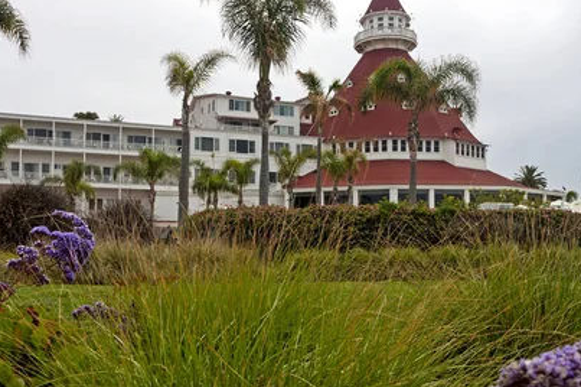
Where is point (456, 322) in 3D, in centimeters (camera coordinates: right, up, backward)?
(94, -73, -342)

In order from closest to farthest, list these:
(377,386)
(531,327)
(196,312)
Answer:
(377,386) → (196,312) → (531,327)

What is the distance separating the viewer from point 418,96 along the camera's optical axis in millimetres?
31628

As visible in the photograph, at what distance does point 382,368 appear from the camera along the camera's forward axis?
2412mm

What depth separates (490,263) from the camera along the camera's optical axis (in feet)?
17.2

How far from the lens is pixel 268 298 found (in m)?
2.81

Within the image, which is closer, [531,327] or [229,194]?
[531,327]

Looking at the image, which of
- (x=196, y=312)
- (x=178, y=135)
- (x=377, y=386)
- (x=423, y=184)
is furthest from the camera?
(x=178, y=135)

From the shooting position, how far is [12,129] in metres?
41.6

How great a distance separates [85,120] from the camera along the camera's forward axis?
5793 centimetres

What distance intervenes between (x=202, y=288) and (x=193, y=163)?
52945mm

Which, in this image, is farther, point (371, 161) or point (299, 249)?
point (371, 161)

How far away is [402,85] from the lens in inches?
1272

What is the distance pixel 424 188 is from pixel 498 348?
45731 mm

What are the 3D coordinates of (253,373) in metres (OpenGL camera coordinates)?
(-0.14, -0.69, -2.31)

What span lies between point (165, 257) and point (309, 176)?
51048mm

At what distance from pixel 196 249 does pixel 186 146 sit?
26.7m

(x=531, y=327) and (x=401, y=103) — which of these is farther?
(x=401, y=103)

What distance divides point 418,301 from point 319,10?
23.3 metres

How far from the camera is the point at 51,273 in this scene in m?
4.43

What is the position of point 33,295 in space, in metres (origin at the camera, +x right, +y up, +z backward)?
(-3.20, -1.27, -7.52)

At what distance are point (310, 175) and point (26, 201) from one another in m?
39.0

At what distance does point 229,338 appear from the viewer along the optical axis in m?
2.61
